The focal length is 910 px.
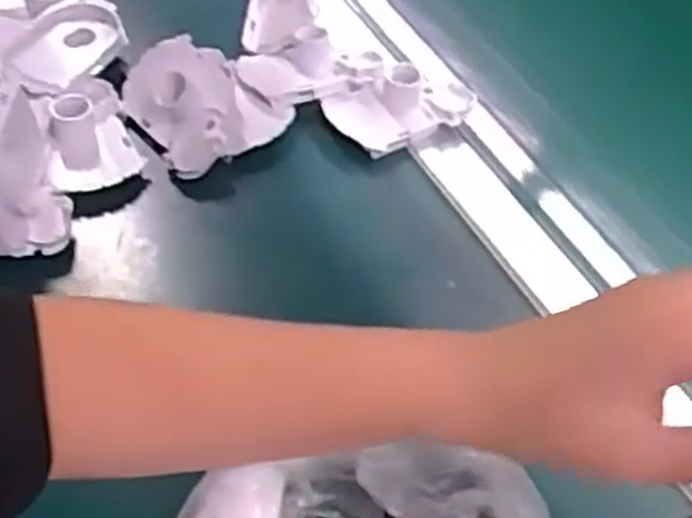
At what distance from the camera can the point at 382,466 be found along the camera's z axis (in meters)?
0.404

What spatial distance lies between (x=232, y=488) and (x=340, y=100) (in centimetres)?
33.2

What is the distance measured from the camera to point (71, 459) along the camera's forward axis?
34.8 centimetres

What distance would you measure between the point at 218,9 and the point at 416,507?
1.844ft

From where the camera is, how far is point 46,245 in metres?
0.537

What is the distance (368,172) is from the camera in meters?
0.634

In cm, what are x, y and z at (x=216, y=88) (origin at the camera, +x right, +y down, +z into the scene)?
(-8.9, -11.4, 62.0)

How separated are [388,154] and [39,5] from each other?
27.7 centimetres

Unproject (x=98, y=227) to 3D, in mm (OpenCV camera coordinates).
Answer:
(-162, -20, 587)

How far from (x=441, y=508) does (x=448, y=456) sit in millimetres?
28

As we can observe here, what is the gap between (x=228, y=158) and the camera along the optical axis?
60.3cm

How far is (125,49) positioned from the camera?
650 millimetres

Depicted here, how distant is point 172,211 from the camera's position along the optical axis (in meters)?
0.597

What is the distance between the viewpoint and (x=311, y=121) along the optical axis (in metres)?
0.659

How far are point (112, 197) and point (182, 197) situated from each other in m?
0.045

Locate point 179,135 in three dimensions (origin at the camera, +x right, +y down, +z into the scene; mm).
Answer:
(-112, -81, 606)

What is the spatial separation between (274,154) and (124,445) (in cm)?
31.2

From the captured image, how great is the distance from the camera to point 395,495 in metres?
0.410
